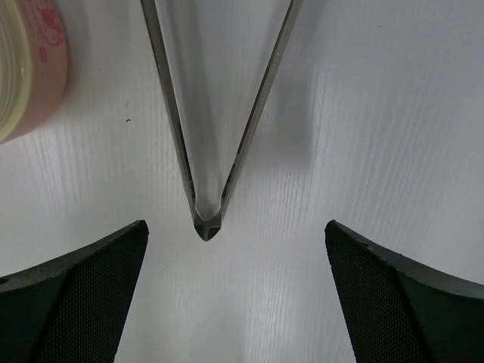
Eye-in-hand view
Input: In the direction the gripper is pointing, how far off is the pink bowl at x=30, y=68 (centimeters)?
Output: around 5.3 cm
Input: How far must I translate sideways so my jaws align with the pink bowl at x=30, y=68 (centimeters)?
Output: 9.8 cm to the left
